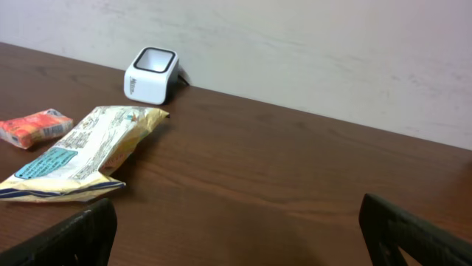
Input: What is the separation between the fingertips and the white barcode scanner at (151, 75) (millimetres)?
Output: 444 mm
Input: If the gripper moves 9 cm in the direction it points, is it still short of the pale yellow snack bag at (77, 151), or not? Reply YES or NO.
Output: YES
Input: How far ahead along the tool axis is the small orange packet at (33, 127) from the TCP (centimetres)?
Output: 22.1 cm
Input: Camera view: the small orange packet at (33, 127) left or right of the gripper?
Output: left
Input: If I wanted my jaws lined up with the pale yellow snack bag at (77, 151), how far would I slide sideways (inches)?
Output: left by 7.7 in
